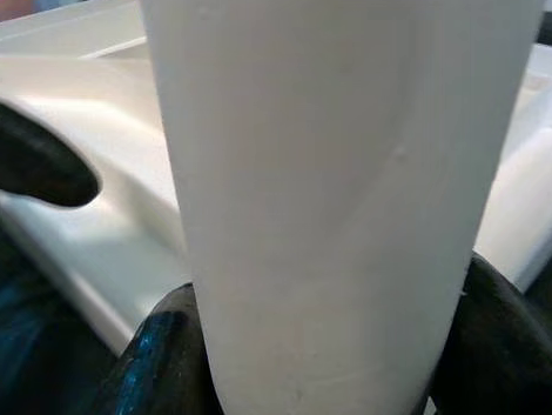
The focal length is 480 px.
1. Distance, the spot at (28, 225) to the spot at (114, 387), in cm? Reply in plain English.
Going straight from the spot at (28, 225) to the spot at (114, 387) covers 18.6 cm.
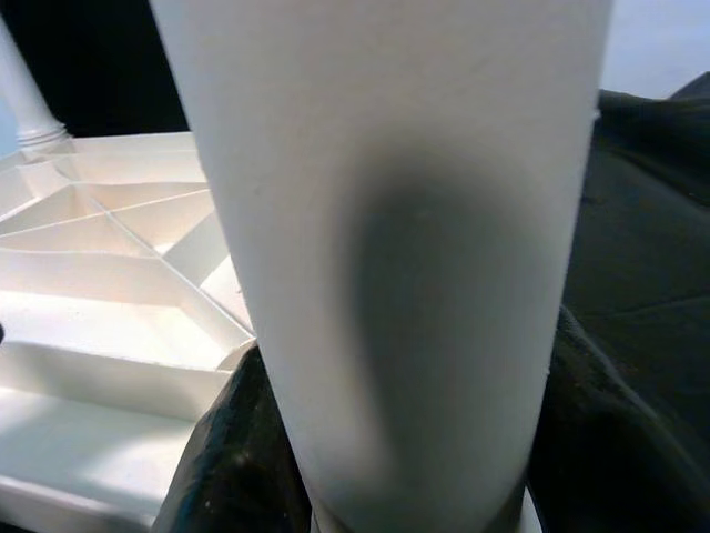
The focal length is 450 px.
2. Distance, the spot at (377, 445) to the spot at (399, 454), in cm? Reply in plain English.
Going straight from the spot at (377, 445) to the spot at (399, 454) covers 0.3 cm.
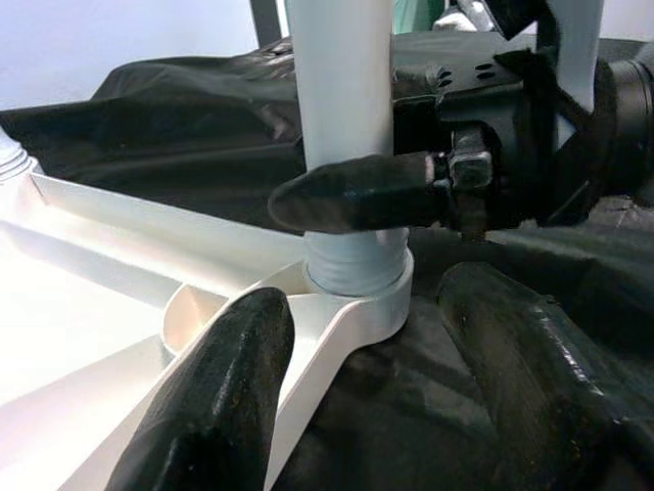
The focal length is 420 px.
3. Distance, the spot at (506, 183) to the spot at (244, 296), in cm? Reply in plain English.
Going straight from the spot at (506, 183) to the spot at (244, 296) covers 9.7 cm.
